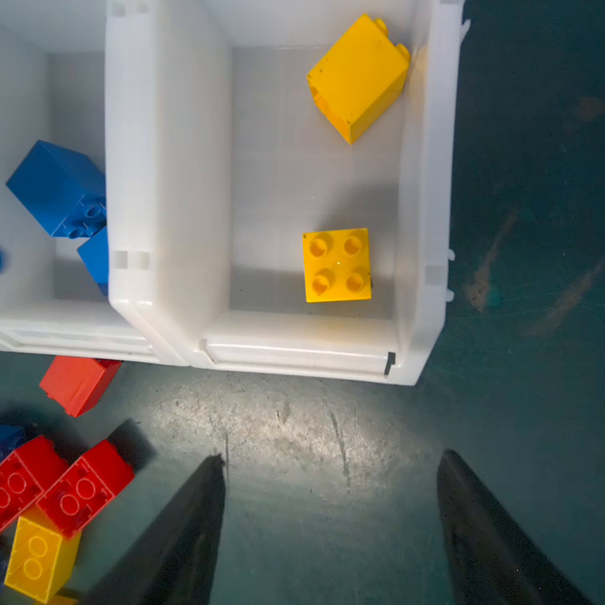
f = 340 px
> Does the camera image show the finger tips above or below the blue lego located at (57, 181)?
below
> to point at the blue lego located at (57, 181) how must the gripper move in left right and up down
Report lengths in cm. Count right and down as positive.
[-14.2, -5.1]
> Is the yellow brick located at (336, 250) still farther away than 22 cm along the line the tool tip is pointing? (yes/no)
no
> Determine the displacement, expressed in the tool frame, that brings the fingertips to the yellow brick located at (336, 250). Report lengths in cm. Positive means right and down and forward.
[0.9, -2.7, 9.0]
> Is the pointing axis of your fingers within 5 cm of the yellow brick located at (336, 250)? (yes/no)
yes
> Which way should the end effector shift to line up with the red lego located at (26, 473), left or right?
left
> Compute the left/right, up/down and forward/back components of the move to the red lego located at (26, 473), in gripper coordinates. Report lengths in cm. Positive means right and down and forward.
[-19.0, 11.5, 8.5]
